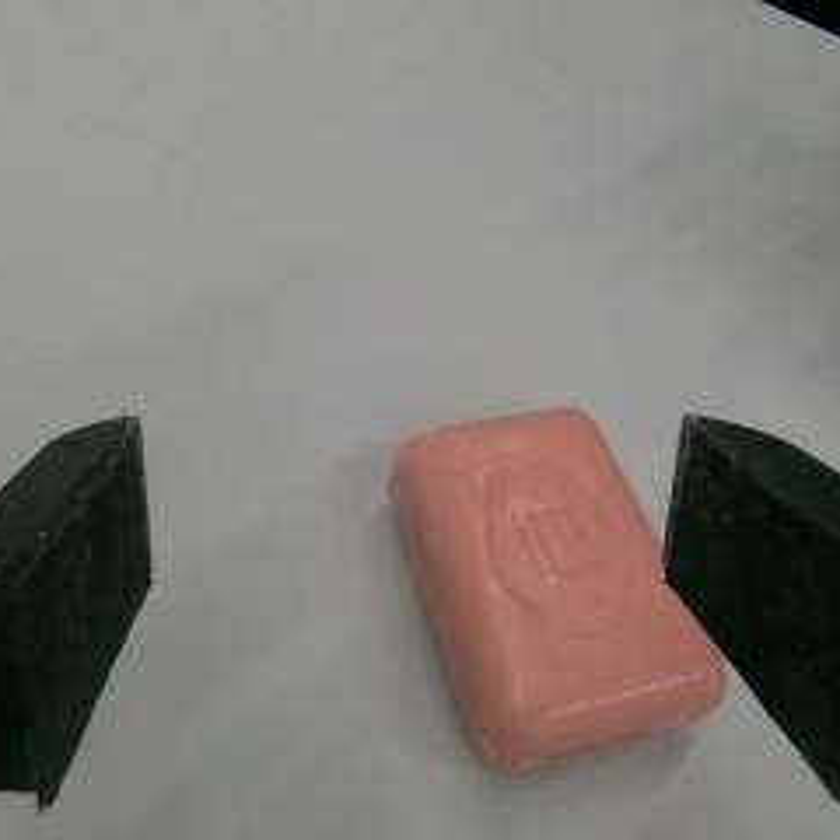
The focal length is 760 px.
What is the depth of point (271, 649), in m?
0.178
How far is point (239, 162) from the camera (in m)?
0.283
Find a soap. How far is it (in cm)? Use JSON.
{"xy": [554, 582], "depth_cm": 16.3}
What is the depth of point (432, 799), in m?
0.161
